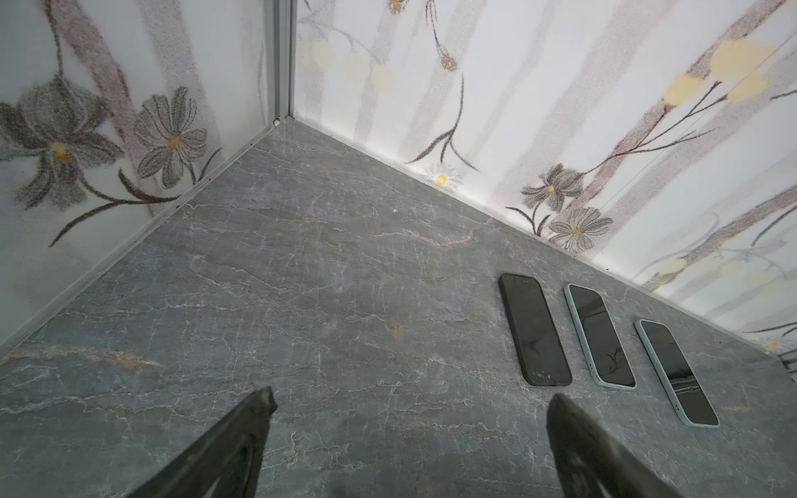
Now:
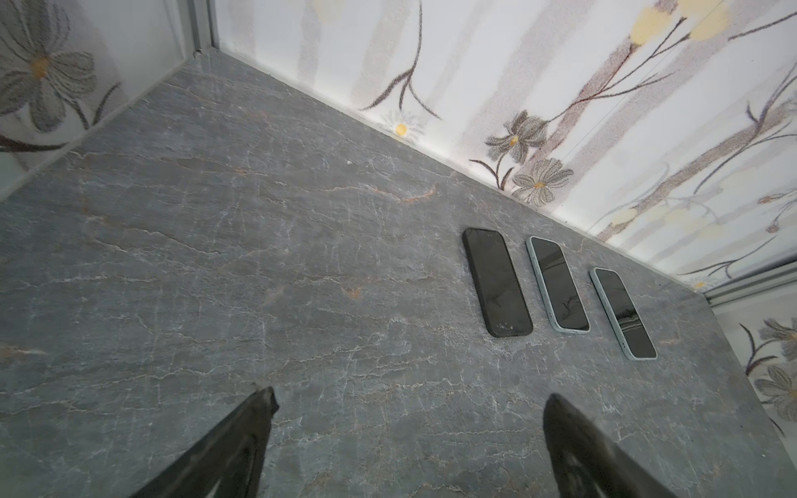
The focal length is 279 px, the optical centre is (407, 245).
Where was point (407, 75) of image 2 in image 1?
[449, 134]
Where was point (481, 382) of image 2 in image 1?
[518, 431]
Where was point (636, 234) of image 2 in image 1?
[688, 285]
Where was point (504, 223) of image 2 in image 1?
[540, 269]
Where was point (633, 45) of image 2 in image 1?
[667, 106]
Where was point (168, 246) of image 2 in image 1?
[249, 281]
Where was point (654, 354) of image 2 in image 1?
[716, 421]
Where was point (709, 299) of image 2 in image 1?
[786, 363]
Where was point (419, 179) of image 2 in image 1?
[458, 226]
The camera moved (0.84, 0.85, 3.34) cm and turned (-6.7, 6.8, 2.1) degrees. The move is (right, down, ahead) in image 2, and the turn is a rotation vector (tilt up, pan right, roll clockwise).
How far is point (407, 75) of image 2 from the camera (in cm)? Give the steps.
Same point in image 1: (449, 134)
Lens distortion: small, but non-square pixels can throw off triangulation
Estimated depth: about 43.1 cm
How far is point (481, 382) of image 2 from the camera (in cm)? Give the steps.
Same point in image 1: (518, 431)
Lens distortion: small, but non-square pixels can throw off triangulation
Estimated depth: about 31.0 cm
